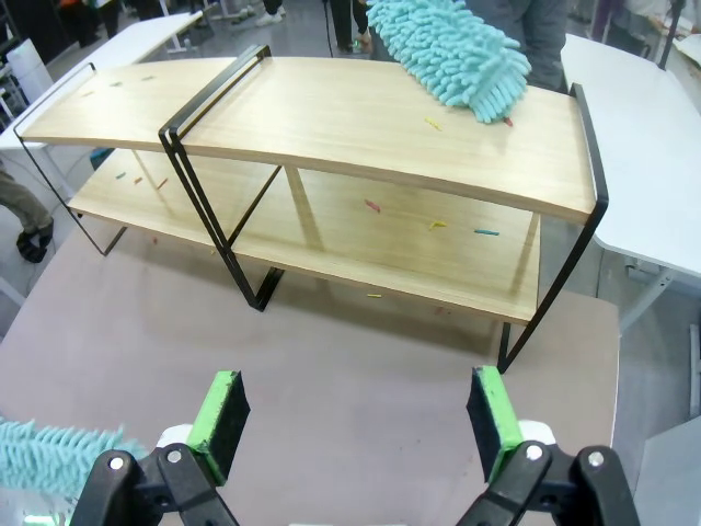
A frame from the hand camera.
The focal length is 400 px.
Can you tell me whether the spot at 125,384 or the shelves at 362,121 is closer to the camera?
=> shelves at 362,121
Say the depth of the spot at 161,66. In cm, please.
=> 50.9
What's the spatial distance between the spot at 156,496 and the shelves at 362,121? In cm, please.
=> 34.6
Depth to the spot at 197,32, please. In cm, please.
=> 306.7
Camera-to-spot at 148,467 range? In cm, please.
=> 8.3
